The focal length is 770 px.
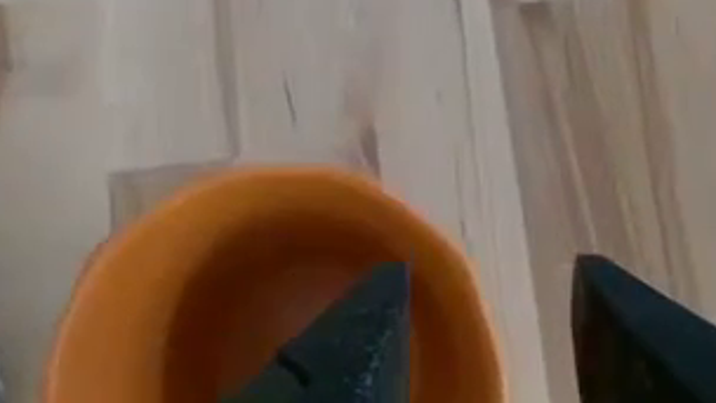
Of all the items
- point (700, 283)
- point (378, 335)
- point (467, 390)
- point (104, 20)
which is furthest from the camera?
point (104, 20)

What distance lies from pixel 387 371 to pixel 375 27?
199 mm

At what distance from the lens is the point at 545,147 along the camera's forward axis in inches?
9.86

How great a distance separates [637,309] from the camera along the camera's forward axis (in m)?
0.09

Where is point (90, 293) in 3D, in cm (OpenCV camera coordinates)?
(-5.1, 1.7, 15.3)

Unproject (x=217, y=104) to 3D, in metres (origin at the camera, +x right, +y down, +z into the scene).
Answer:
(-0.046, -0.032, 0.259)

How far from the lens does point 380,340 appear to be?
7.9cm

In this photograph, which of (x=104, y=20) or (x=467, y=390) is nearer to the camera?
(x=467, y=390)

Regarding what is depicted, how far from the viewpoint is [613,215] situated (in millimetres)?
246

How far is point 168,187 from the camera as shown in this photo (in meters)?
0.26

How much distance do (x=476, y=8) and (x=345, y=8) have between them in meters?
0.04

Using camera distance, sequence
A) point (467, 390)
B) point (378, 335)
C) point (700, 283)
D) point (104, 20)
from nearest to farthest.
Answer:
point (378, 335)
point (467, 390)
point (700, 283)
point (104, 20)

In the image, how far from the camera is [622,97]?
0.824ft

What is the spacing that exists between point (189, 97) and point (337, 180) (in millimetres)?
117

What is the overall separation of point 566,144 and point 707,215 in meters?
0.05

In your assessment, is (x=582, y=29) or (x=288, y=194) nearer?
(x=288, y=194)

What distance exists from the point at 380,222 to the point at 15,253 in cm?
14.5

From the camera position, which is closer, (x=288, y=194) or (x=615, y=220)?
(x=288, y=194)

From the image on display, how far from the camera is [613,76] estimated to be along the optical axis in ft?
0.83

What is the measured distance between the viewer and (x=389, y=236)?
0.552 ft

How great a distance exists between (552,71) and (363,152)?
0.07 meters

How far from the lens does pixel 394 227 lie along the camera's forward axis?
16.1 cm

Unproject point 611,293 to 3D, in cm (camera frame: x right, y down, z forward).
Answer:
(3.0, 1.1, 9.0)
